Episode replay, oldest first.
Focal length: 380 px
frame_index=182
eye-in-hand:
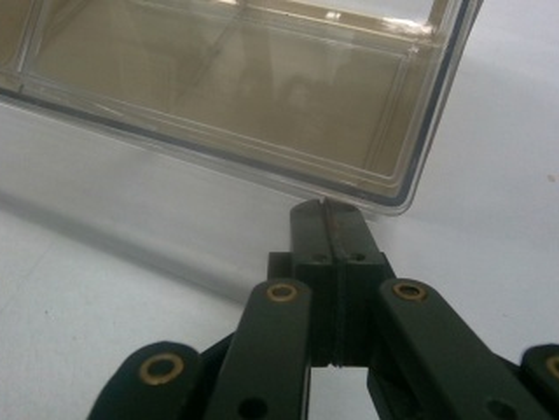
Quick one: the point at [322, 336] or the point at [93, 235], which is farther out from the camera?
point at [93, 235]

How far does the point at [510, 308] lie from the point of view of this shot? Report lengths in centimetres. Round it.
16

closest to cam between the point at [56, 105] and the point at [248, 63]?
point at [56, 105]

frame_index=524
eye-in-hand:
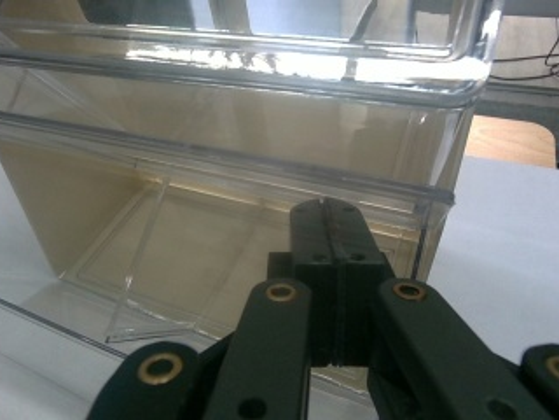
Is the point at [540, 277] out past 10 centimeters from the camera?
Yes

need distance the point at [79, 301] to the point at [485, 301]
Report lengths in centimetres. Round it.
29

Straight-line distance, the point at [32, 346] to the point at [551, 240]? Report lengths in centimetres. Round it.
38

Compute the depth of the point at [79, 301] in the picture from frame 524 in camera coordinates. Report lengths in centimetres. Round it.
29

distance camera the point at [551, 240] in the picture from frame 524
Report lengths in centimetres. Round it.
28

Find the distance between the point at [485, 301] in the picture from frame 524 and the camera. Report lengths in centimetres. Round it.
25

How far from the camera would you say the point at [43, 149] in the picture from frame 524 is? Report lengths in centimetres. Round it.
26

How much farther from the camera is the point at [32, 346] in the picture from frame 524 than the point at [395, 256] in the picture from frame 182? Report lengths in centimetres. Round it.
10

